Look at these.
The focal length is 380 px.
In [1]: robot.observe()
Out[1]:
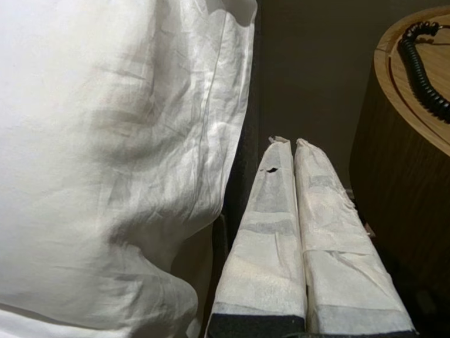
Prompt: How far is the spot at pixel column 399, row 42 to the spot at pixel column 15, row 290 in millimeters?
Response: Roughly 420 mm in a straight line.

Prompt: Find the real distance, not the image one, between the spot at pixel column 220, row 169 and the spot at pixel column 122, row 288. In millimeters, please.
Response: About 145 mm.

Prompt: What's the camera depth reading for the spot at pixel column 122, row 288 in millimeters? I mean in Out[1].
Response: About 236 mm from the camera.

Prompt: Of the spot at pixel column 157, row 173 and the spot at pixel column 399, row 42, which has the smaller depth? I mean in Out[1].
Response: The spot at pixel column 157, row 173 is nearer.

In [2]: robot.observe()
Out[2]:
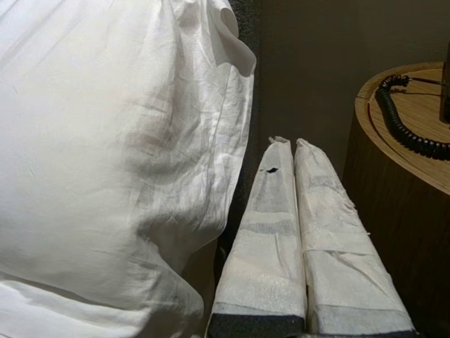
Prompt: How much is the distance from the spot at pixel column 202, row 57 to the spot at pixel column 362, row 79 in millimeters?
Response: It's about 420 mm.

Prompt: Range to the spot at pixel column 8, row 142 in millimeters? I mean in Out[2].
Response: It's about 296 mm away.

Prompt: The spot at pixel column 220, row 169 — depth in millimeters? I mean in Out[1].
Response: It's roughly 347 mm from the lens.

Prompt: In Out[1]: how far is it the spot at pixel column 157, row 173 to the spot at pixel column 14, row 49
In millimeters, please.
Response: About 124 mm, straight-line.

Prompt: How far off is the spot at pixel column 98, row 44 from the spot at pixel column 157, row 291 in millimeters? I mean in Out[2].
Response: 237 mm or so.

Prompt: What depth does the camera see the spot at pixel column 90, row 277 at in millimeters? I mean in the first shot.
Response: The spot at pixel column 90, row 277 sits about 226 mm away.

